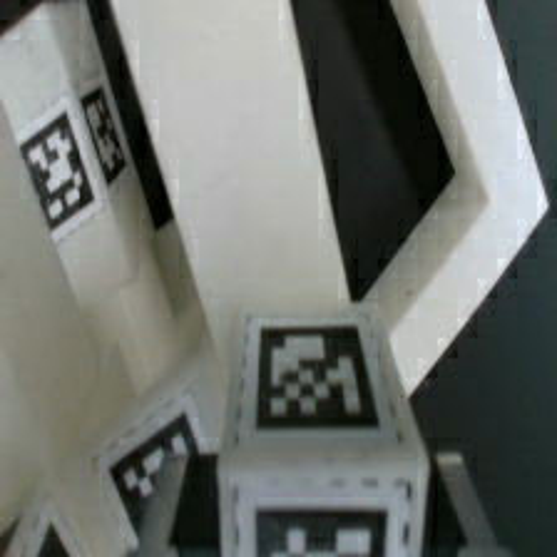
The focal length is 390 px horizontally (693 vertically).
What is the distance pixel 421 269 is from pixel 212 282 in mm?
101

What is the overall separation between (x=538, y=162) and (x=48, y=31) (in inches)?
8.30

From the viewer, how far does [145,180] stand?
0.579 feet

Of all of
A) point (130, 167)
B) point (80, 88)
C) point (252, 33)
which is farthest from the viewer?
point (130, 167)

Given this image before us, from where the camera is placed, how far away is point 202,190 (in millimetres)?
107

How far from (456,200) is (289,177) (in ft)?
0.337

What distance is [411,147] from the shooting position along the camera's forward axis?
184 millimetres

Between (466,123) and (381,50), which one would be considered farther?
(381,50)

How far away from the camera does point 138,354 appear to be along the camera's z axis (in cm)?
15.6

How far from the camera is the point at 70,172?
14.2cm

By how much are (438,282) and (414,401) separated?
6.0cm

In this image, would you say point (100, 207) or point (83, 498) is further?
point (100, 207)

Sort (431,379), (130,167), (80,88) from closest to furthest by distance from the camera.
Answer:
(80,88), (130,167), (431,379)

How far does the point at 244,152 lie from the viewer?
0.348 ft

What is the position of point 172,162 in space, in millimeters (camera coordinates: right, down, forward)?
(-30, -17, 106)

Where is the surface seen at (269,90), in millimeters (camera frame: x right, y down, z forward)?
(-3, -27, 104)

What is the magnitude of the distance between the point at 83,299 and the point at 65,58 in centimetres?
5.0

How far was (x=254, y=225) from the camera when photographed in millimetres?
110

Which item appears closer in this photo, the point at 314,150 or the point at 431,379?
the point at 314,150

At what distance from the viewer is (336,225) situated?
18.9 centimetres

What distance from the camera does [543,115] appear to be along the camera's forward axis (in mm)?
186

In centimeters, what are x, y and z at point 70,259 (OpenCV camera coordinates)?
(-7.9, -0.3, 14.8)
